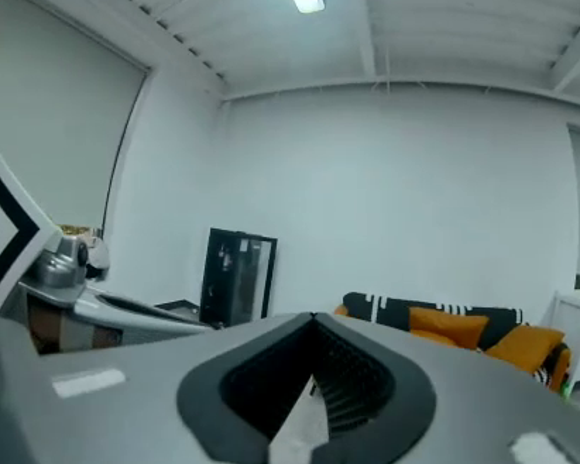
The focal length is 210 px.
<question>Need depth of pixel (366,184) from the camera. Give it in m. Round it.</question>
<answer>around 1.8 m</answer>
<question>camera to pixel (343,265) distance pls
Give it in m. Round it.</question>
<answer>around 1.8 m</answer>
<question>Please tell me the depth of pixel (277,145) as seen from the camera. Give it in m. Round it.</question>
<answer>around 2.2 m</answer>
